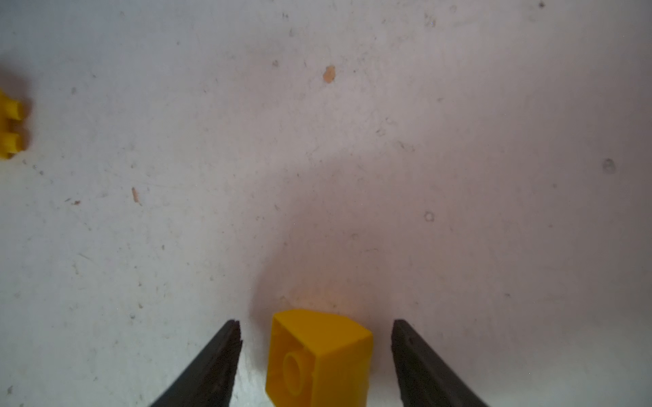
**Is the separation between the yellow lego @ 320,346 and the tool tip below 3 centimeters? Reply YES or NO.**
YES

